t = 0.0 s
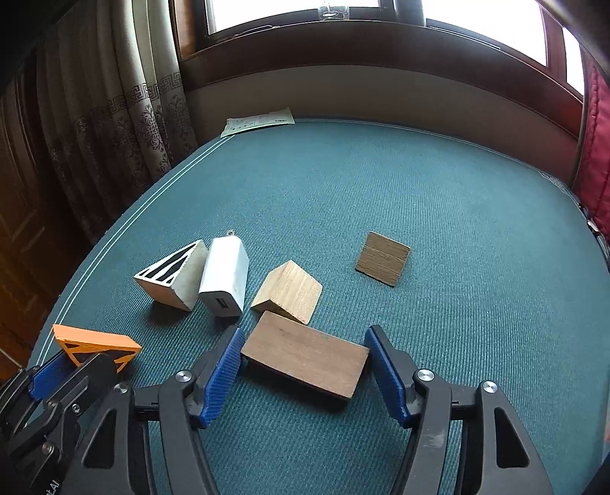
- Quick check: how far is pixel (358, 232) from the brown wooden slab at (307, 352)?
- 10.7 cm
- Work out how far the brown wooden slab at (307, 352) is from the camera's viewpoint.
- 10.7 cm
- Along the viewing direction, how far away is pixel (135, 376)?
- 11.2 cm
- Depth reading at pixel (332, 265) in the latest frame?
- 16.0 cm
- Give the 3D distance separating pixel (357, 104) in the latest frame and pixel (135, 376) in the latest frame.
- 55.8 cm
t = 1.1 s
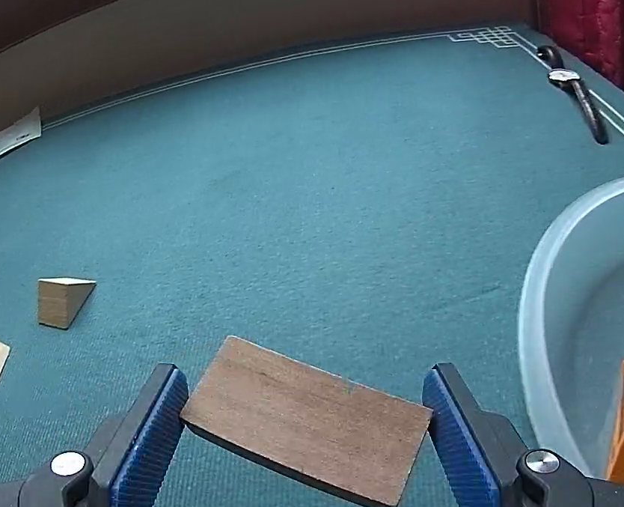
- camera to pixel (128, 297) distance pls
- 25.7 cm
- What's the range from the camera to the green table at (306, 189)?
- 30.2 cm
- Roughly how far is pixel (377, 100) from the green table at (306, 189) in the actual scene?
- 13.4 cm
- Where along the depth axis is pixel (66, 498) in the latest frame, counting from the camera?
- 6.4 cm
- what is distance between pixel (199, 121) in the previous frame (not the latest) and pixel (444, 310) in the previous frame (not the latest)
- 72.2 cm
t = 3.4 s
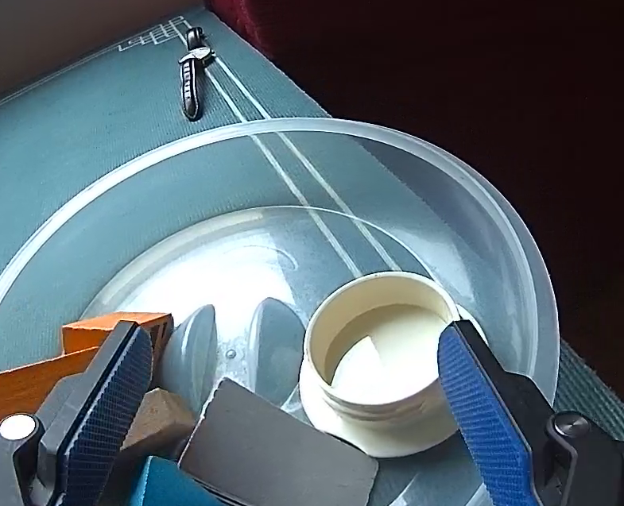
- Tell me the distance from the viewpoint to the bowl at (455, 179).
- 18.2 cm
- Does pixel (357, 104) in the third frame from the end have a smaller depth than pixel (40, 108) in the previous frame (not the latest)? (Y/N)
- Y
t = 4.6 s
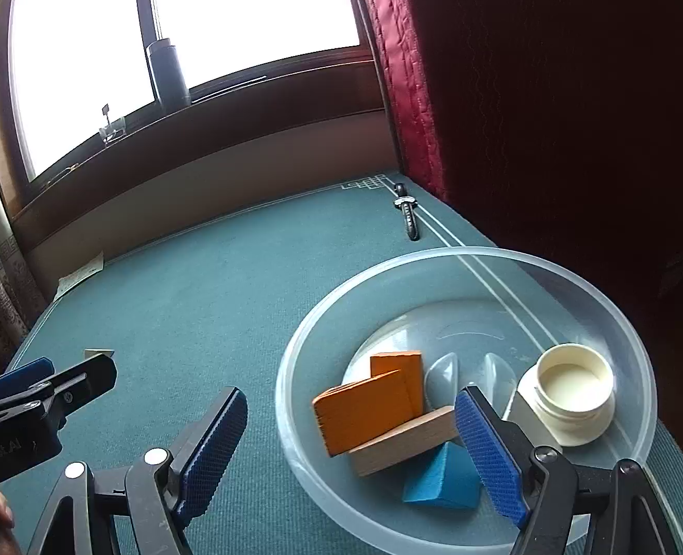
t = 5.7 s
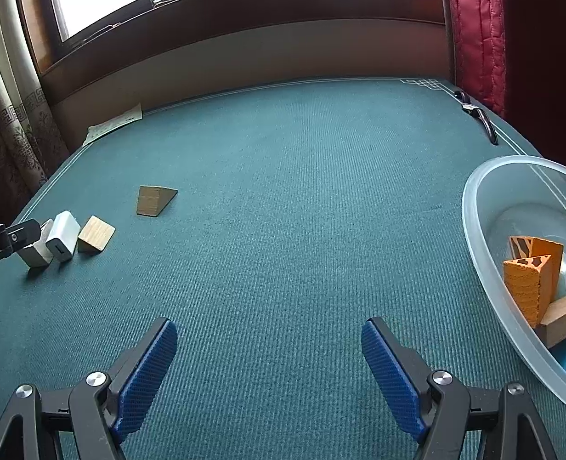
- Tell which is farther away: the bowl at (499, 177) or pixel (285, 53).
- pixel (285, 53)
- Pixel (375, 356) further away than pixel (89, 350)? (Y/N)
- N
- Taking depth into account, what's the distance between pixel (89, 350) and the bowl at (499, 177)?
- 32.9 cm
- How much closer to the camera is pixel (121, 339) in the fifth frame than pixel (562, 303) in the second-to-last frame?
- 5.6 cm
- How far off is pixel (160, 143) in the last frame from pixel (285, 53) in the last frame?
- 33.3 cm
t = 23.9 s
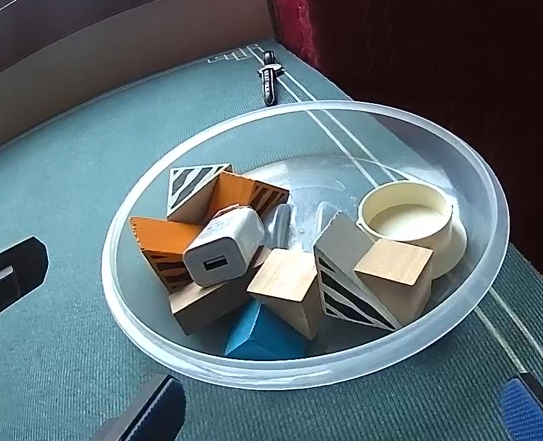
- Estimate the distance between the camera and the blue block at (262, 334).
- 16.1 cm
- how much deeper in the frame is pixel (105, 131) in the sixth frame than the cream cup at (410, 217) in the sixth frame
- 24.3 cm
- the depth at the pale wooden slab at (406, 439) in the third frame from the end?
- 13.1 cm
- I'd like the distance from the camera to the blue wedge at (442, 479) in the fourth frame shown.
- 11.6 cm
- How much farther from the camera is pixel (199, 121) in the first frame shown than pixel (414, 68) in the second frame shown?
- 10.9 cm
